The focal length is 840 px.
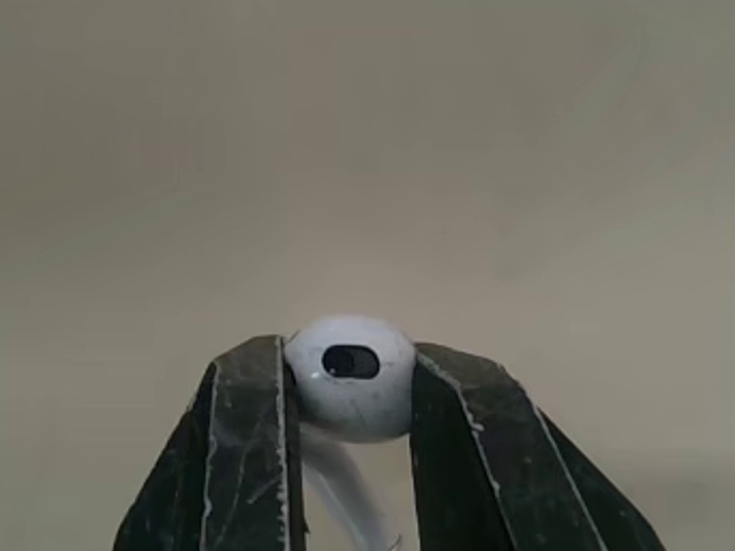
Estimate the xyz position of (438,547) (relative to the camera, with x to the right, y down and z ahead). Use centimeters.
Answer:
(0.7, 2.6, 8.2)

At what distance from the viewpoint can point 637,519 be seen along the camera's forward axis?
69mm

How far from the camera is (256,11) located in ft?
0.402

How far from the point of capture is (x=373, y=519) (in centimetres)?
10.1

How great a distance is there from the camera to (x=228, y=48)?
0.121 m

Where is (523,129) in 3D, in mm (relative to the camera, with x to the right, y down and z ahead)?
(22, -21, 121)

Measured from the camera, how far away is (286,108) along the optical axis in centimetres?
11.9

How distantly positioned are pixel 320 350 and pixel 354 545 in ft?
0.088

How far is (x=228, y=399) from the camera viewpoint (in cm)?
7.9

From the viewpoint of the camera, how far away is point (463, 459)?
0.245 ft

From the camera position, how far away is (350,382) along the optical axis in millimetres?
91

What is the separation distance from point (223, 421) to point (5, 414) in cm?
4.4

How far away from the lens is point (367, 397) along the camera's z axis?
0.090 m

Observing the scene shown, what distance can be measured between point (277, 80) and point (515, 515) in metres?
0.076

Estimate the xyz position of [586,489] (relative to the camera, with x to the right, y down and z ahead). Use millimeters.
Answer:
(18, 17, 70)
